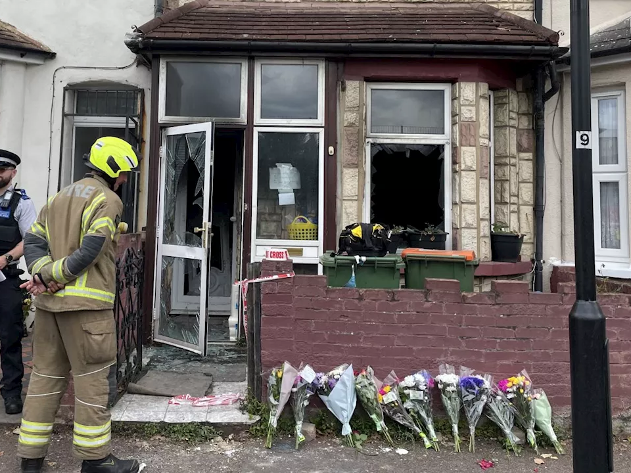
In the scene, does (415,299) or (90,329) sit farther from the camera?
(415,299)

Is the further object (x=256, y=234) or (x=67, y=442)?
(x=256, y=234)

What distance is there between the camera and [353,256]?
3896mm

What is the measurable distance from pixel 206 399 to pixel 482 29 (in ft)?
16.0

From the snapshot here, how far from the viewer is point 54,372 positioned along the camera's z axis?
291 centimetres

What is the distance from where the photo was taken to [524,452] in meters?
3.46

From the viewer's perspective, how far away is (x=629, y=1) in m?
6.12

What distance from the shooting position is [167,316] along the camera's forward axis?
537cm

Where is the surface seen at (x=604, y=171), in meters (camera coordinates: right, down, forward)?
(3.38, -0.77, 5.94)

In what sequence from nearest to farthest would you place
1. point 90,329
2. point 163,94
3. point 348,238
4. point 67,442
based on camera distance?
point 90,329 → point 67,442 → point 348,238 → point 163,94

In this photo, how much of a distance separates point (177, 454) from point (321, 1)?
5.40 m

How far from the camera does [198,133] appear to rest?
5.32 metres

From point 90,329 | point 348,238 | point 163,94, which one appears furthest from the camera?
point 163,94

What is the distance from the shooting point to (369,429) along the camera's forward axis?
141 inches

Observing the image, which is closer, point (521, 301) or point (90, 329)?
point (90, 329)

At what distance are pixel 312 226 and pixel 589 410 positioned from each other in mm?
3597

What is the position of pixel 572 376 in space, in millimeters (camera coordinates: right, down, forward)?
(1281, 703, 2521)

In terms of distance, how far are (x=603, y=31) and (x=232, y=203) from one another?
507 cm

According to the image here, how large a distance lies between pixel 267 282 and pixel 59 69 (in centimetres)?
456

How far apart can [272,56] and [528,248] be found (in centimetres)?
381

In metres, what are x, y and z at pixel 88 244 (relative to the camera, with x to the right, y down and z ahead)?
(-1.30, 0.05, 2.72)

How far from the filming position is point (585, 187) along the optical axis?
254cm

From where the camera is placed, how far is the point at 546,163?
609cm
